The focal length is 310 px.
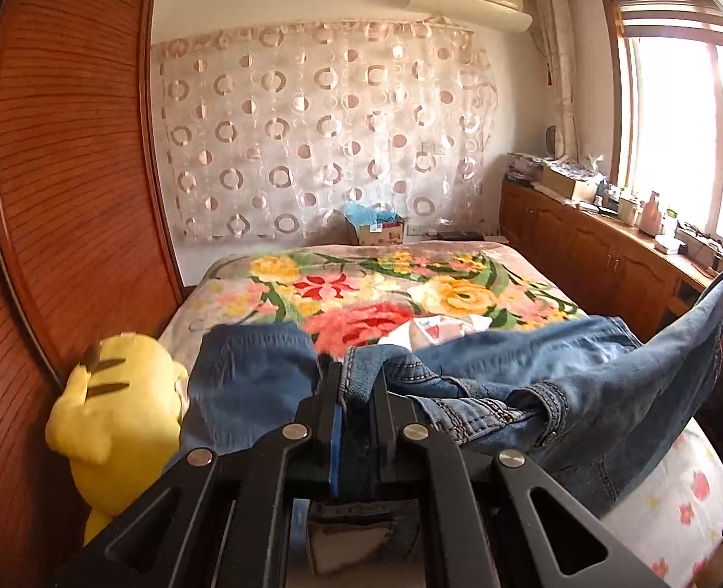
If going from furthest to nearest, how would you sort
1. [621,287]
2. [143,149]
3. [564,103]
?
[564,103] → [621,287] → [143,149]

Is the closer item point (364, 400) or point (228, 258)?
point (364, 400)

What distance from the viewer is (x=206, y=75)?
4.682ft

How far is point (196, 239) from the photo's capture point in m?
1.925

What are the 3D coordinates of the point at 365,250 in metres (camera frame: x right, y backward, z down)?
(0.020, -1.411, -0.201)

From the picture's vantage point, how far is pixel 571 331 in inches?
16.25

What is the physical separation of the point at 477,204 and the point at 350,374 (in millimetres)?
2254

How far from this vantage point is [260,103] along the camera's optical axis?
5.222 feet

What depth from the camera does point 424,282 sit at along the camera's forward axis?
3.778ft

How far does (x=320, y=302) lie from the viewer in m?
1.018

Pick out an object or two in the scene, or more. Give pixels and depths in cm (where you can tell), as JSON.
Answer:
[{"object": "yellow plush toy", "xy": [118, 412], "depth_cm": 35.9}, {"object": "wooden cabinets", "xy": [589, 246], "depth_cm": 134.7}, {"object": "slatted wooden wardrobe", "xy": [63, 186]}, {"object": "floral blanket", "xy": [364, 286], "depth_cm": 112.1}]

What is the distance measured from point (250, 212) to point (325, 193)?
510mm

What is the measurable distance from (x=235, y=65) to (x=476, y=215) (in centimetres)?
196.1

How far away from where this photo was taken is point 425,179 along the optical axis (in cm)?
197.4

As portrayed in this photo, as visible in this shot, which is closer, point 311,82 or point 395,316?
point 395,316

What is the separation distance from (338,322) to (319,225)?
4.100 feet

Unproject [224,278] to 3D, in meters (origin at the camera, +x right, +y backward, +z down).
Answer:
(-0.539, -1.141, -0.063)

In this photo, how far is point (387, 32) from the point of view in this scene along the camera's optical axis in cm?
146.8
